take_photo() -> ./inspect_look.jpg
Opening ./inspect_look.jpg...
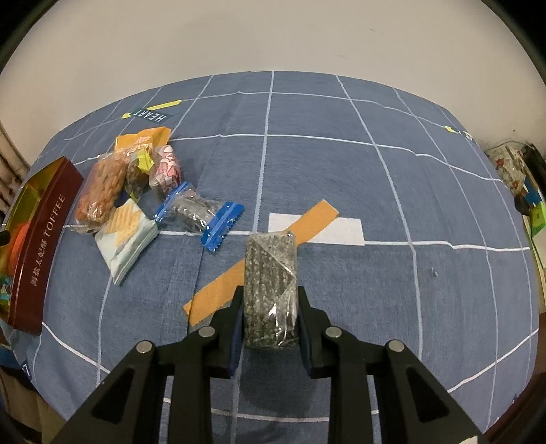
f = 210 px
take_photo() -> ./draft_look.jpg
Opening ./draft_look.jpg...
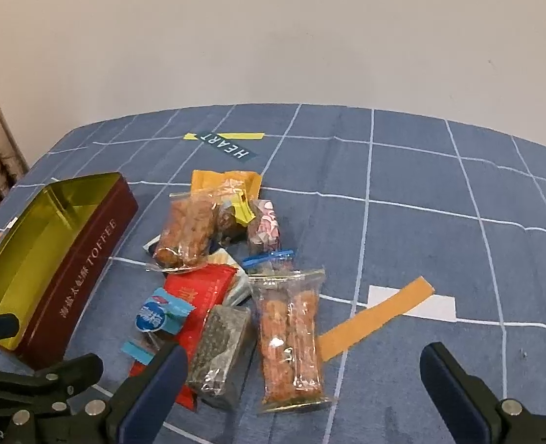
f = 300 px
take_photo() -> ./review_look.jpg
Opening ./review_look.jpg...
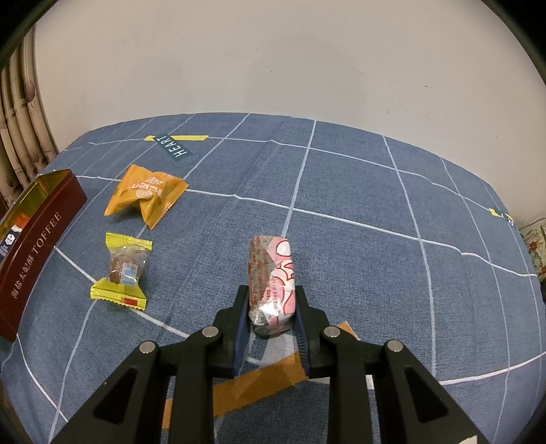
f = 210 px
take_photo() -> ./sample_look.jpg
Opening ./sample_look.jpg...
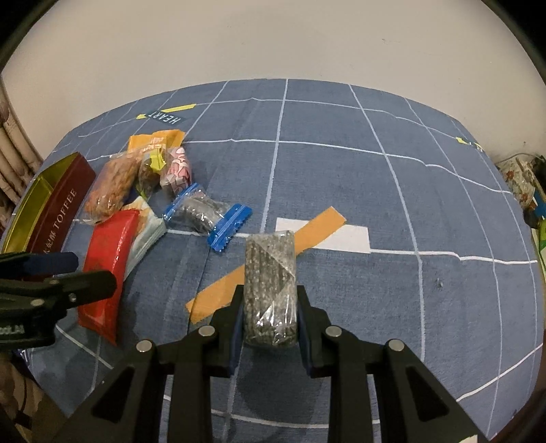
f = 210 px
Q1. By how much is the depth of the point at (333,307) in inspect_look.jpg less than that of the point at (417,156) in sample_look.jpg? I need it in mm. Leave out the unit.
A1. 76

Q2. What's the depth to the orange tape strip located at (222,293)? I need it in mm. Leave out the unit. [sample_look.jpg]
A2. 134

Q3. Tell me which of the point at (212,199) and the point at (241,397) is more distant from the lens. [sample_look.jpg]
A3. point at (212,199)

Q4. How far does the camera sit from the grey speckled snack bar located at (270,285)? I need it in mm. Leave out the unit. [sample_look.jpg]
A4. 101

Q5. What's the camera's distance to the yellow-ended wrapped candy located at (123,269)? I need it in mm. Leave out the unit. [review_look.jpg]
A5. 115

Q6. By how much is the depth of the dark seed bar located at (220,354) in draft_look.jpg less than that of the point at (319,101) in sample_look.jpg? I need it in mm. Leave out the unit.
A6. 107

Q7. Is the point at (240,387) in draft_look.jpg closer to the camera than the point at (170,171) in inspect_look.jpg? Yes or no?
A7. No

